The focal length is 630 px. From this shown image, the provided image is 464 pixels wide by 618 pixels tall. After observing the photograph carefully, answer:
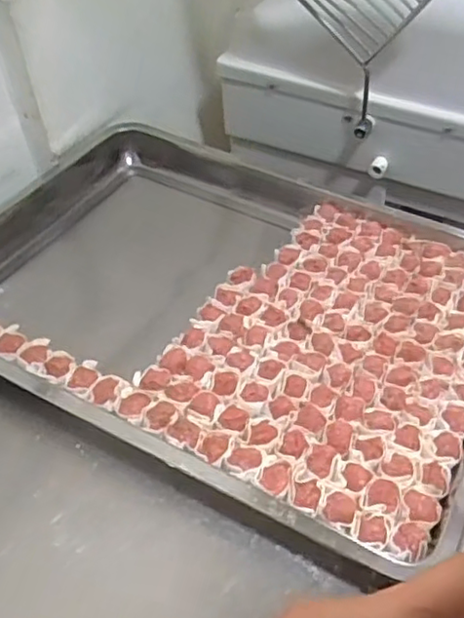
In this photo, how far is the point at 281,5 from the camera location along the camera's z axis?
2.631 feet

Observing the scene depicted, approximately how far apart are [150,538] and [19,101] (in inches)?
20.89

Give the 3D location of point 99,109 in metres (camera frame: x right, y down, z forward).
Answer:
(-0.183, -0.286, 0.915)

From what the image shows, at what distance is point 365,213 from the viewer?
0.73m

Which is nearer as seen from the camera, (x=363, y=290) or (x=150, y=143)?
(x=363, y=290)

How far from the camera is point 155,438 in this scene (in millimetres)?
549

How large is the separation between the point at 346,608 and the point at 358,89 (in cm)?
65.8

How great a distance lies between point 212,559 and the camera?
0.52m

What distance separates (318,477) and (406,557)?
0.09 metres

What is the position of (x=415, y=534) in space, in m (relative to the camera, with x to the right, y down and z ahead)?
(0.143, 0.173, 0.485)

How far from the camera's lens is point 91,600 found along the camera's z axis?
510 millimetres

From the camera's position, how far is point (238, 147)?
1.03 metres

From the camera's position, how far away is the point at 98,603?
1.666 feet

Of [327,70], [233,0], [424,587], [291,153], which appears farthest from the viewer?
[233,0]

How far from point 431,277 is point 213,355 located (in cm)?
24.8

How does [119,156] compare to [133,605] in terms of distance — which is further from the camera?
[119,156]

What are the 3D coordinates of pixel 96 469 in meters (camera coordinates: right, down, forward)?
(-0.113, 0.137, 0.581)

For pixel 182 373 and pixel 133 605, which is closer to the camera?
pixel 133 605

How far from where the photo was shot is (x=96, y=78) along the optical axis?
34.72 inches

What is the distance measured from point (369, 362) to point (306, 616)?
25.2 centimetres

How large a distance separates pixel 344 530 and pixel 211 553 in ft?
0.36

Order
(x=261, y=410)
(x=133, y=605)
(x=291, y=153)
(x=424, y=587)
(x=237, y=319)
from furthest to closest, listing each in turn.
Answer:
(x=291, y=153) > (x=237, y=319) > (x=261, y=410) > (x=133, y=605) > (x=424, y=587)

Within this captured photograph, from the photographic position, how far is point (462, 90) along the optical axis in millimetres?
797
